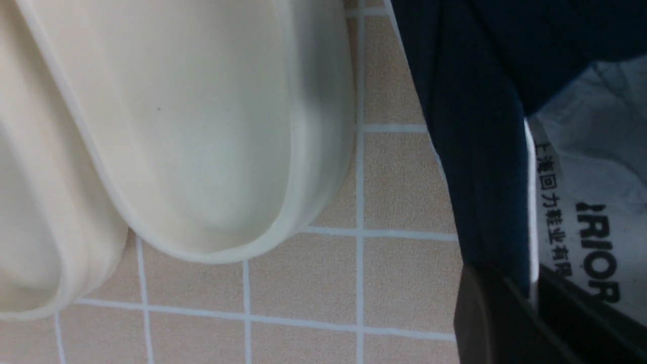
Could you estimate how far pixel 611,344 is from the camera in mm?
Around 86 mm.
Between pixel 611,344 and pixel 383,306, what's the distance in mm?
Around 96 mm.
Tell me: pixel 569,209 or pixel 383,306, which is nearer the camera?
Pixel 569,209 sits closer.
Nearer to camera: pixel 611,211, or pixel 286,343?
Going with pixel 611,211.
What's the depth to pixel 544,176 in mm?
Maybe 149 mm.
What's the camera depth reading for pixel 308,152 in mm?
Estimated at 141 mm.
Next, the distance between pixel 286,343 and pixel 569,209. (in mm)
I'd say 118 mm.
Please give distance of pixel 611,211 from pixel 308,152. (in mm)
It's about 99 mm.
